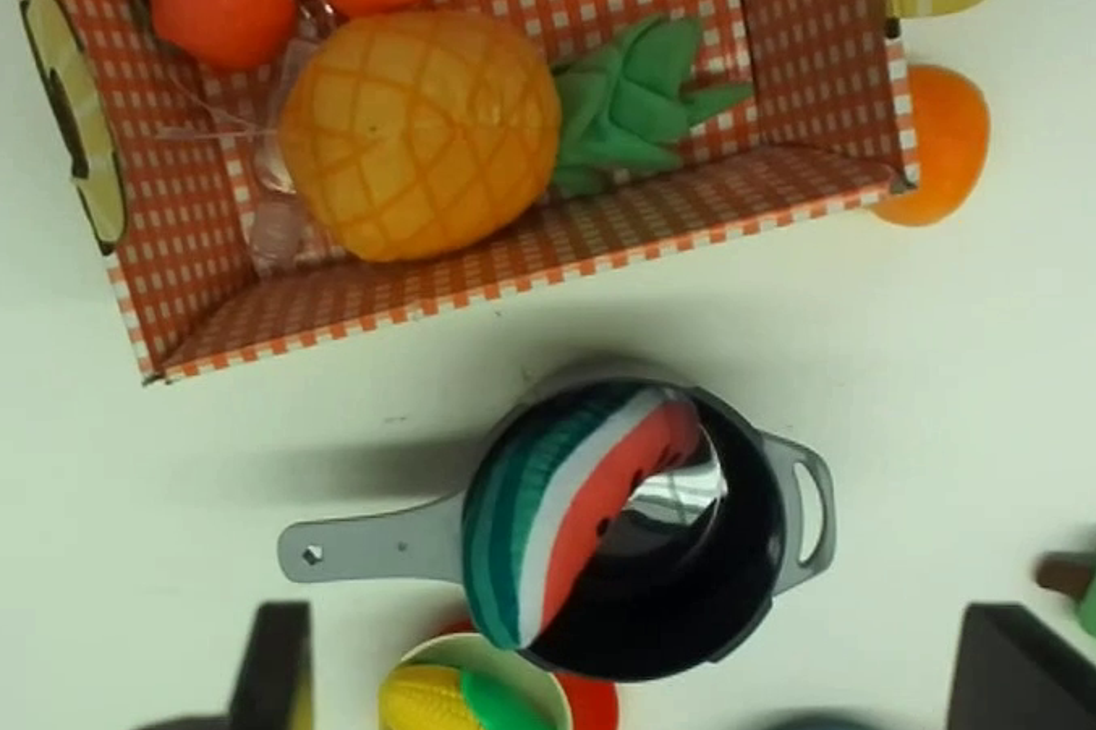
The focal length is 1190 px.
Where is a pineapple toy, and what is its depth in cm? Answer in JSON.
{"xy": [434, 125], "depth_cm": 39.6}
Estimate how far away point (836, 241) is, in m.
0.472
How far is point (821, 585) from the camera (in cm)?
51.0
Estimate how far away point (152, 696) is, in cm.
55.3
